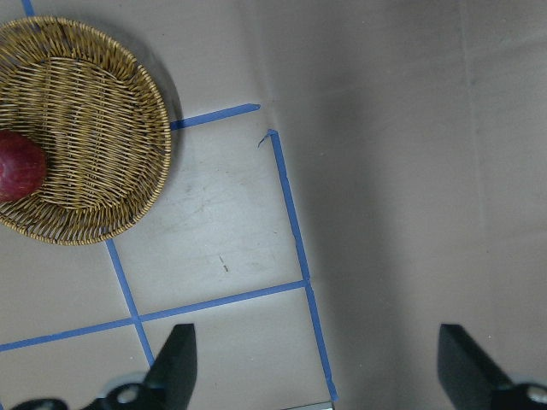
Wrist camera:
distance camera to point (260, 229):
0.50 metres
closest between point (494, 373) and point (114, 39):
point (494, 373)
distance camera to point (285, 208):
0.50 metres
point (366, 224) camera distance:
0.50 metres
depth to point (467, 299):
0.53 metres
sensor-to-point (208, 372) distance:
0.55 metres
